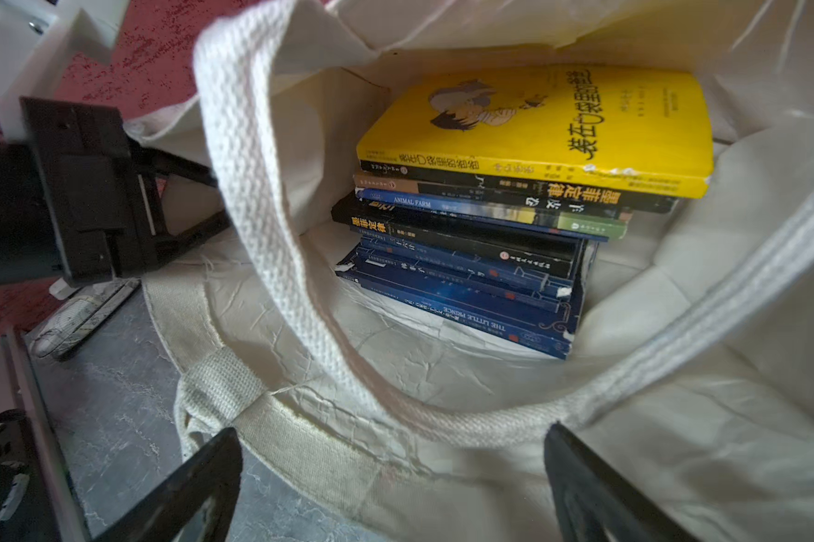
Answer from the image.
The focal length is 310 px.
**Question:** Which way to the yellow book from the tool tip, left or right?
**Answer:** Right

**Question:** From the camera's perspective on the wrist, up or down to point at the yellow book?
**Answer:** Up

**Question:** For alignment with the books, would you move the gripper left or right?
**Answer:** Right

